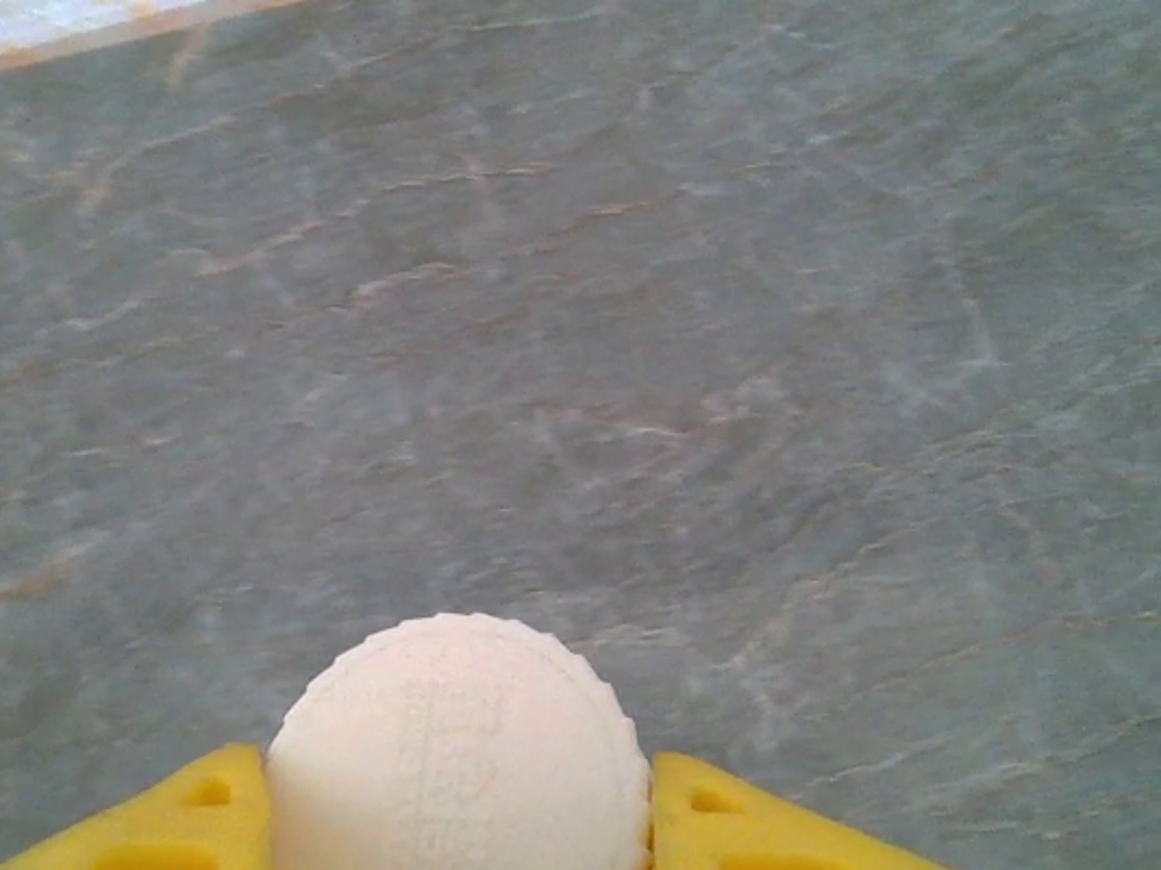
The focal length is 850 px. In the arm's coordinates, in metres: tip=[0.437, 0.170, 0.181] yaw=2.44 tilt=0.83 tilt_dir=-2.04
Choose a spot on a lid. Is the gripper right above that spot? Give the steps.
Lid: at (462, 812)
Where the gripper would land: (477, 808)
Error right in the picture ≈ 0.001 m
Error up in the picture ≈ -0.001 m
Picture right, in the arm's axes = (cos(yaw), sin(yaw)) = (cos(2.44), sin(2.44)) = (-0.764, 0.645)
Picture up, in the arm's axes = (-sin(yaw), cos(yaw)) = (-0.645, -0.764)
Move = error right × picture right + error up × picture up = 0.001 × (-0.764, 0.645) + (-0.001) × (-0.645, -0.764) = (0.000, 0.001) m
Goal = tip + move = (0.437, 0.170) + (0.000, 0.001) = (0.437, 0.171) m
Length of the move = √(0.000² + 0.001²) = 0.001 m
Lined up (within 0.02 m)? 0.001 < 0.02, so yes
